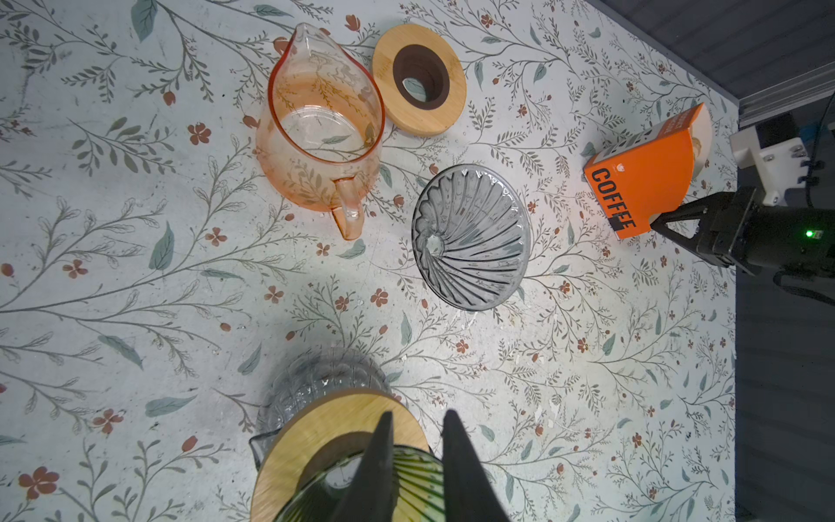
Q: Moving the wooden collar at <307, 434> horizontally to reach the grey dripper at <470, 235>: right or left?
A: right
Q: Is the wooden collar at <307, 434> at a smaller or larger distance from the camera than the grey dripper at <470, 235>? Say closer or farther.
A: closer
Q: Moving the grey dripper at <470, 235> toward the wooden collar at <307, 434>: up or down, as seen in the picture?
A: down
